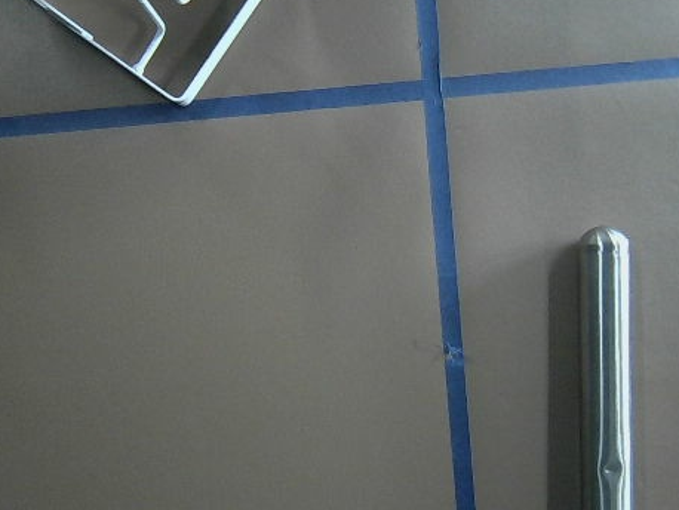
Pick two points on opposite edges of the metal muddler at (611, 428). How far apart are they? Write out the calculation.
Physical span ≈ 2.3 cm
Edges: (581, 428), (630, 428)
Apparent span = 630 − 581 = 49 px
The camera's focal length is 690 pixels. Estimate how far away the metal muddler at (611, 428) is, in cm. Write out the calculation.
Distance from the camera = focal length × physical span / apparent span = 690 × 2.3 / 49 = 32.4 cm
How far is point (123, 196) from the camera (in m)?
0.341
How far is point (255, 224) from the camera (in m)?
0.344
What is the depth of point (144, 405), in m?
0.349
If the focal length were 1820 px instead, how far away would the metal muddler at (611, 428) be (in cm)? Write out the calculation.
Distance from the camera = focal length × physical span / apparent span = 1820 × 2.3 / 49 = 85.4 cm
